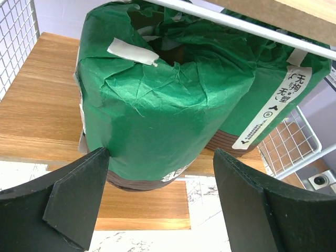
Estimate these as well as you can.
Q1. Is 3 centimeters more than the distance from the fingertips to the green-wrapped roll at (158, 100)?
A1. nope

